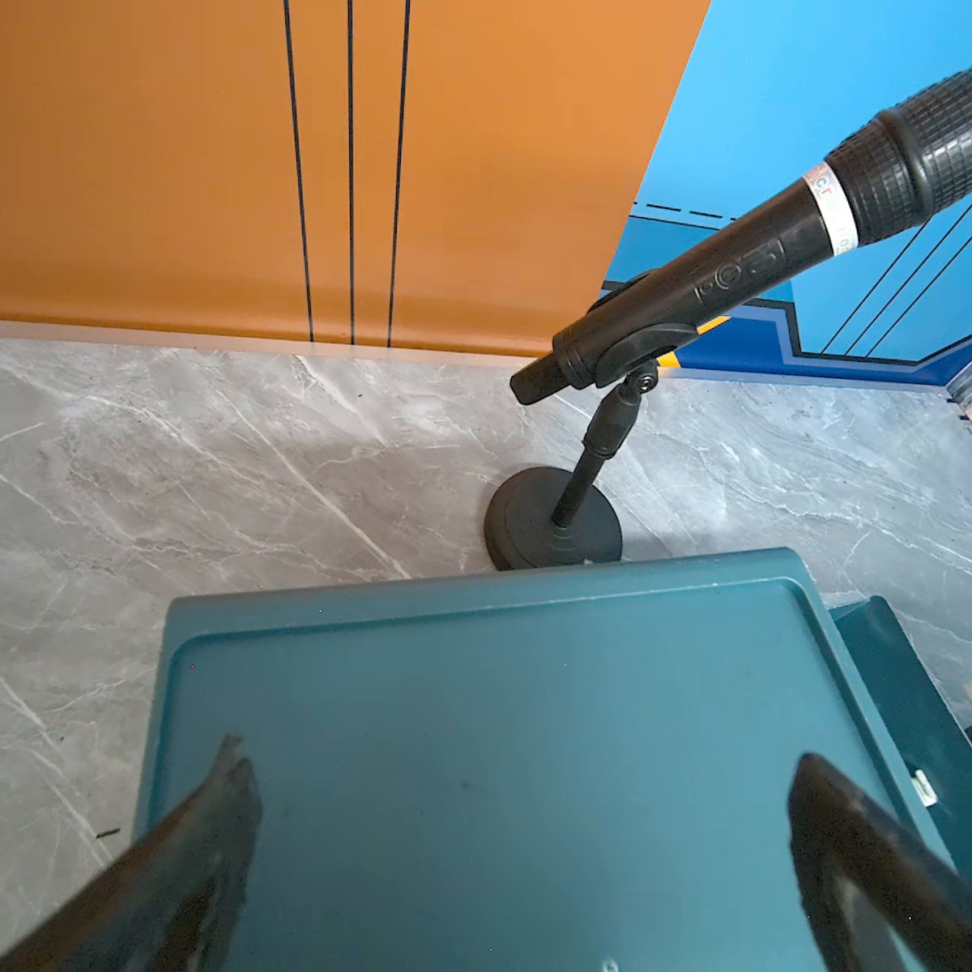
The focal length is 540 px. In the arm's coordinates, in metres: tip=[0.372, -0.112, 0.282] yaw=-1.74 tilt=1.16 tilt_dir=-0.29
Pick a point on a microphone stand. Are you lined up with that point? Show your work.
Microphone stand: pixel (548, 524)
Where the gripper would land if lowered vertically: (403, 892)
Offset right in the picture ~ 0.080 m
Offset up in the picture ~ 0.223 m
Picture right, in the arm's axes = (cos(yaw), sin(yaw)) = (cos(-1.74), sin(-1.74)) = (-0.168, -0.986)
Picture up, in the arm's axes = (-sin(yaw), cos(yaw)) = (0.986, -0.168)
Move = offset right * picture right + offset up * picture up = 0.080 * (-0.168, -0.986) + 0.223 * (0.986, -0.168) = (0.206, -0.116) m
Target = tip + move = (0.372, -0.112) + (0.206, -0.116) = (0.578, -0.228) m
Distance to move = sqrt(0.206**2 + (-0.116)**2) = 0.236 m
Lined up (within 0.02 m)? 0.236 >= 0.02, so no
